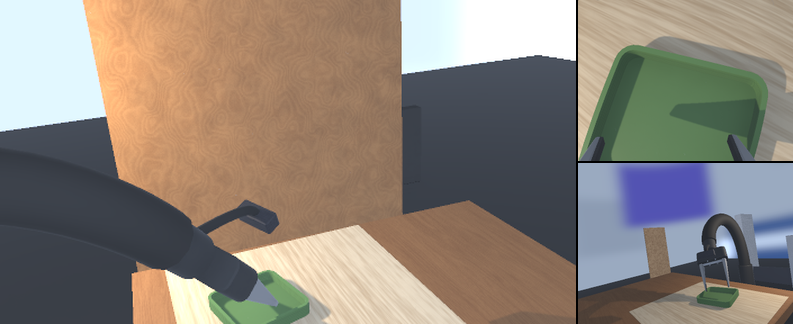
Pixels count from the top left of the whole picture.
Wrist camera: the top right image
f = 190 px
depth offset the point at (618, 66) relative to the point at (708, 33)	-2 cm
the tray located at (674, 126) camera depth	14 cm
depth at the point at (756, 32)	16 cm
